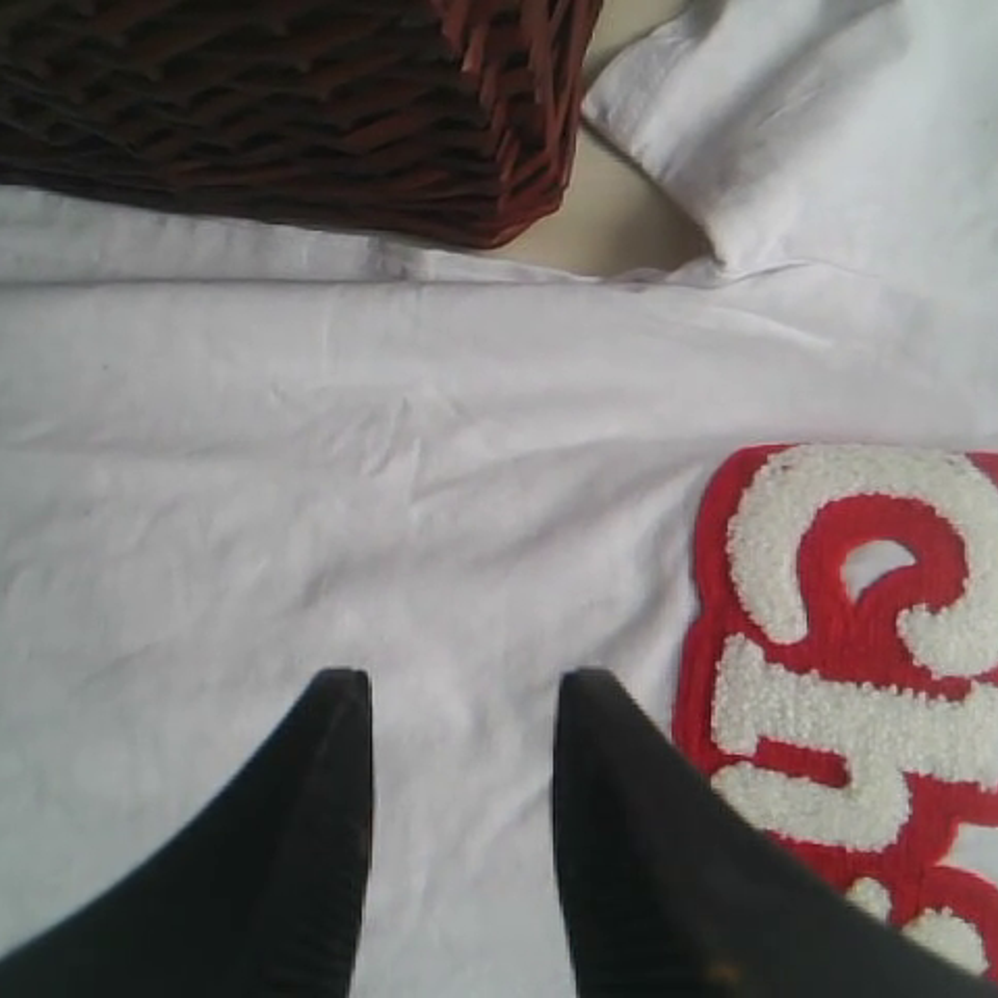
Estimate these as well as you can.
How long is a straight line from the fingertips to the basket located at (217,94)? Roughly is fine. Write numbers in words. nineteen centimetres
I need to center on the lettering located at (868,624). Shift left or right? right
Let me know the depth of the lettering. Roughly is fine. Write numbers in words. twenty-six centimetres
